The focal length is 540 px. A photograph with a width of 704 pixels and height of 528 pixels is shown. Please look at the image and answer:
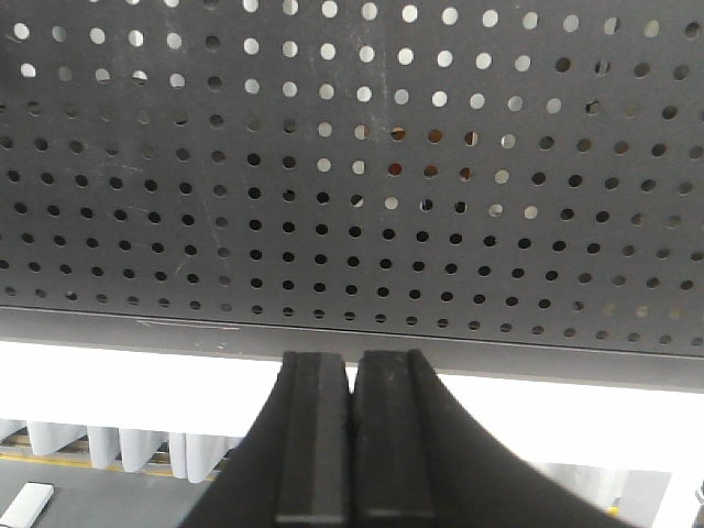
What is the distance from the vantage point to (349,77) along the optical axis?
23.0 centimetres

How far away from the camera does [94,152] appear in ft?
0.816

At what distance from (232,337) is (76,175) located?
109 millimetres

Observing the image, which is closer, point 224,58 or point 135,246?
point 224,58

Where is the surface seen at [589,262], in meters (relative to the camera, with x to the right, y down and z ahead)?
(0.114, 0.006, 0.262)

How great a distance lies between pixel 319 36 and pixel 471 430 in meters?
0.186

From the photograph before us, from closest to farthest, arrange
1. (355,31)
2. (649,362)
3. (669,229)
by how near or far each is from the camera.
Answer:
(355,31), (669,229), (649,362)

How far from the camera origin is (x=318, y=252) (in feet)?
0.868

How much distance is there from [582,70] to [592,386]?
15.9cm

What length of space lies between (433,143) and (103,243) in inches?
6.53

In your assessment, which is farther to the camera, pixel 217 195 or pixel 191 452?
pixel 191 452

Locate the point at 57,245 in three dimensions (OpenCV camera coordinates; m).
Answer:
(-0.144, -0.002, 0.269)

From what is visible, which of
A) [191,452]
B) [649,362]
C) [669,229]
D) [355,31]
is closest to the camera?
[355,31]

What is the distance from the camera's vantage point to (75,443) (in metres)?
1.263

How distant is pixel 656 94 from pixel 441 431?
0.208 m

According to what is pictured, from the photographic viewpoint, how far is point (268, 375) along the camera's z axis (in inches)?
11.27

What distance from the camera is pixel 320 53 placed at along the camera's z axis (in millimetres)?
227

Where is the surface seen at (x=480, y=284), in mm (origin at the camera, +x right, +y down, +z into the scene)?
(64, 17, 268)

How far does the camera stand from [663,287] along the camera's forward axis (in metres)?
0.267

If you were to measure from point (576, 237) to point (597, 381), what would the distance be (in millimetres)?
86

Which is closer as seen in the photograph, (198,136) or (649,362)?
(198,136)

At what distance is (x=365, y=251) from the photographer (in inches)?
10.37

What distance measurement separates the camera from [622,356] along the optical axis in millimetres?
283
